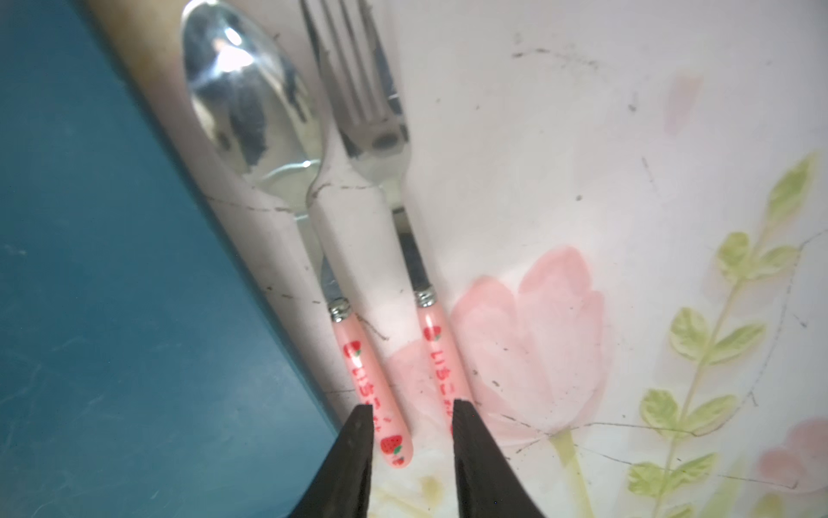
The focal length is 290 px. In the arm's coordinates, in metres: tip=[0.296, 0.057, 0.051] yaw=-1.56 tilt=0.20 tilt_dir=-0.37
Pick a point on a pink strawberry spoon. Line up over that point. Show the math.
Pink strawberry spoon: at (362, 367)
Where the gripper would land: (405, 349)
Error right in the image ≈ -0.018 m
Error up in the image ≈ 0.000 m
Image right, in the arm's axes = (cos(yaw), sin(yaw)) = (cos(-1.56), sin(-1.56)) = (0.011, -1.000)
Image up, in the arm's axes = (-sin(yaw), cos(yaw)) = (1.000, 0.011)
Move = error right × image right + error up × image up = -0.018 × (0.011, -1.000) + 0.000 × (1.000, 0.011) = (0.000, 0.018) m
Target = tip + move = (0.296, 0.057) + (0.000, 0.018) = (0.296, 0.075) m
Length of the move = √(0.000² + 0.018²) = 0.018 m
Lined up before the move (within 0.02 m)? 0.018 < 0.02, so yes
